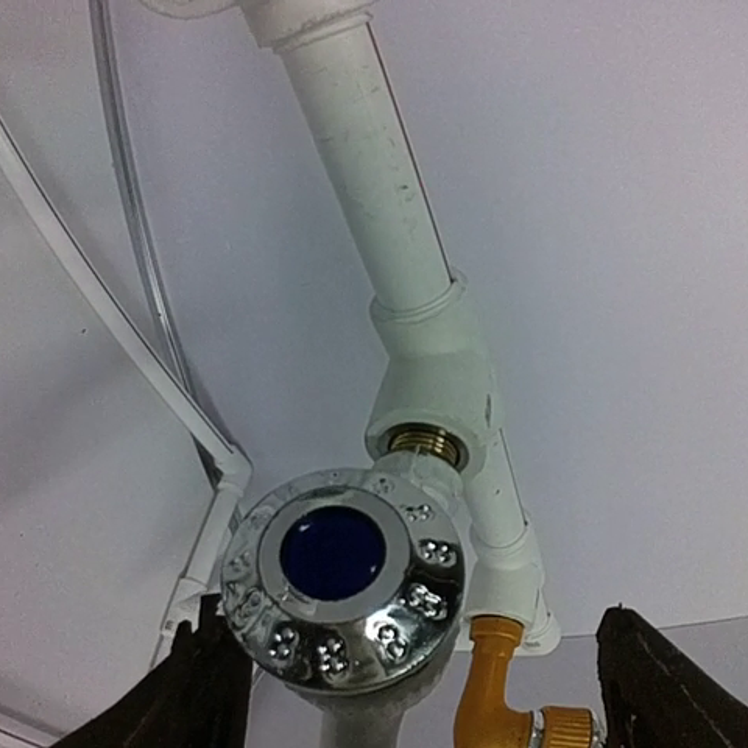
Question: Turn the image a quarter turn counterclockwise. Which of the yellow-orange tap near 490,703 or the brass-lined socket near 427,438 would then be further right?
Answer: The yellow-orange tap

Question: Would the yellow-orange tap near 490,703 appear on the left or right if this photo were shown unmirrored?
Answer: Right

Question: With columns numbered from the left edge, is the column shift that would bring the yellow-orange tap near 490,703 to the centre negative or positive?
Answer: Negative

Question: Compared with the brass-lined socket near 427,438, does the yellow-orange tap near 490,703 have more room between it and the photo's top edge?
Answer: Yes

